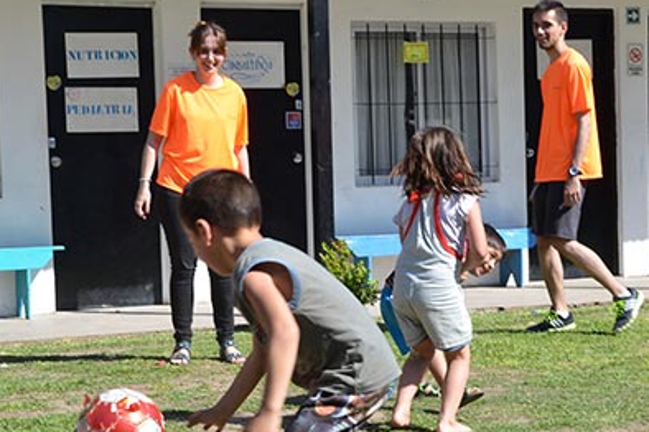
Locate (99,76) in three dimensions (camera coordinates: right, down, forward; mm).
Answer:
(-1830, -1132, 11713)

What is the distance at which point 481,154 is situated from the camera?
43.3 ft

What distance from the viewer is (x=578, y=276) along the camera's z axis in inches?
529

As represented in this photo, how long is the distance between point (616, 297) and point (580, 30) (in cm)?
441

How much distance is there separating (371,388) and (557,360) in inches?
177

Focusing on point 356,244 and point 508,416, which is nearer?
point 508,416

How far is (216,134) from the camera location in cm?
839

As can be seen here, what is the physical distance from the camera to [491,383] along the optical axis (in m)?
7.88

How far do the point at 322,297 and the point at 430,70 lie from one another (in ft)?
29.6

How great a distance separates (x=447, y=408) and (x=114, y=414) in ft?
6.92

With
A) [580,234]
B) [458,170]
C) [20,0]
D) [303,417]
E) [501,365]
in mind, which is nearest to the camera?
[303,417]

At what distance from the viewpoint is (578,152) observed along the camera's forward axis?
30.6ft

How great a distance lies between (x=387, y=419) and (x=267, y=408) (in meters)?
3.08

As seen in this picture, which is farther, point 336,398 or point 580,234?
point 580,234

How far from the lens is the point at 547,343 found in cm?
920

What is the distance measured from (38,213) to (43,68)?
1.16 metres

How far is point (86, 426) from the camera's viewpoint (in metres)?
4.85

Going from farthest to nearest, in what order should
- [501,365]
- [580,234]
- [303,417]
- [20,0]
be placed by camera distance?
[580,234] → [20,0] → [501,365] → [303,417]

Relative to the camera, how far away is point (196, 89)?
8.44 meters

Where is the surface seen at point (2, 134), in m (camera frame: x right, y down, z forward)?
(-2.56, -0.65, 11.43)

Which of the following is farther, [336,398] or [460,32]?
[460,32]

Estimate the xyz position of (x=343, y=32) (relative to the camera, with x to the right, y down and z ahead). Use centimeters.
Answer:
(16, -158, 1245)

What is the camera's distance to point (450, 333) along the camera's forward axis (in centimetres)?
641
